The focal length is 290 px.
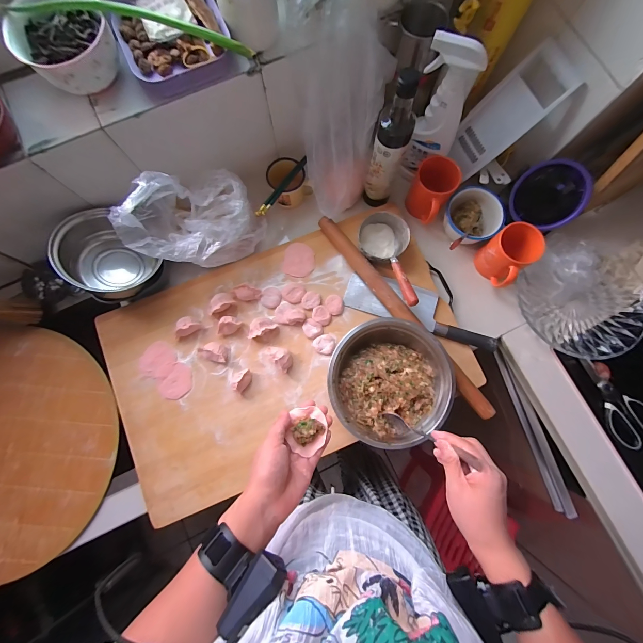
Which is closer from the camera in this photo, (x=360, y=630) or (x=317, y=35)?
(x=360, y=630)

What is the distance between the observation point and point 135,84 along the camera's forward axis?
0.428 m

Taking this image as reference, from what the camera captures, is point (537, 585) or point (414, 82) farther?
point (414, 82)

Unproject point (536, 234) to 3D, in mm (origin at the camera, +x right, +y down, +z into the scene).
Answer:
(394, -159, 541)

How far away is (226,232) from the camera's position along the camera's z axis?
1.530 feet

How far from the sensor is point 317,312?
1.888ft

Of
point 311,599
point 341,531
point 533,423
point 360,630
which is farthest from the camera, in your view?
point 533,423

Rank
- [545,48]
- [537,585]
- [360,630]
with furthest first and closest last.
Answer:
[545,48], [537,585], [360,630]

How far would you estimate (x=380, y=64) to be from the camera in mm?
440

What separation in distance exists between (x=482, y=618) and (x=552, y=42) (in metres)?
0.832

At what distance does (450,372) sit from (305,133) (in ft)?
1.591

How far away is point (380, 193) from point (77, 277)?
0.601 metres

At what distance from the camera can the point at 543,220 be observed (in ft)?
1.835

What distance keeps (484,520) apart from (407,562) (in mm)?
120

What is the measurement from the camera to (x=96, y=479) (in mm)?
556

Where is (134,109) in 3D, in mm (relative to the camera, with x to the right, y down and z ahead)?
(-276, -314, 436)

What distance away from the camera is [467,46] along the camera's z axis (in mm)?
414

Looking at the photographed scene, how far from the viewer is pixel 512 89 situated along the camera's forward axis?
1.768ft

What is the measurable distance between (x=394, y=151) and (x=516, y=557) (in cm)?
58.0

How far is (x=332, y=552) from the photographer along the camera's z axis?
0.365 metres

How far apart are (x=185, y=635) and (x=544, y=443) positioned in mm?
680

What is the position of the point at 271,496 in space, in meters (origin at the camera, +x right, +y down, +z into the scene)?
(-0.056, 0.196, 0.330)
